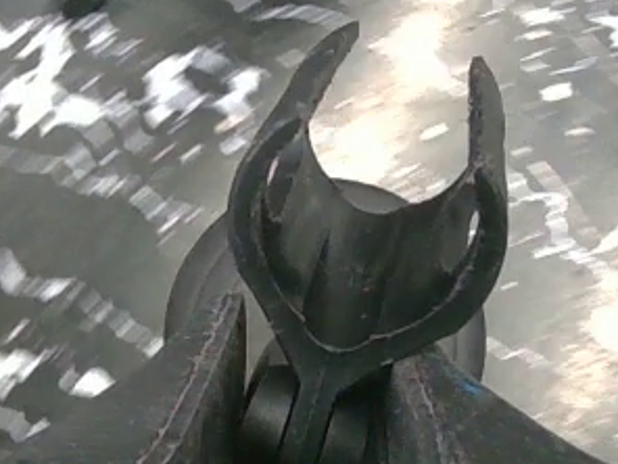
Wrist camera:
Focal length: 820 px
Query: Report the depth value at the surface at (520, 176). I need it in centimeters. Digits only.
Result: 30.6
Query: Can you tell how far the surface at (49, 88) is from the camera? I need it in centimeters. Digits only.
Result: 31.6
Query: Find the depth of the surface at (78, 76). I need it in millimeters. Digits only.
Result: 316
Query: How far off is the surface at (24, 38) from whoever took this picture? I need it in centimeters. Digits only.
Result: 31.8
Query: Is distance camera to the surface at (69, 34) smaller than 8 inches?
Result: no
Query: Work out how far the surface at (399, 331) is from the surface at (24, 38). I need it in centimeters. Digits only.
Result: 25.3
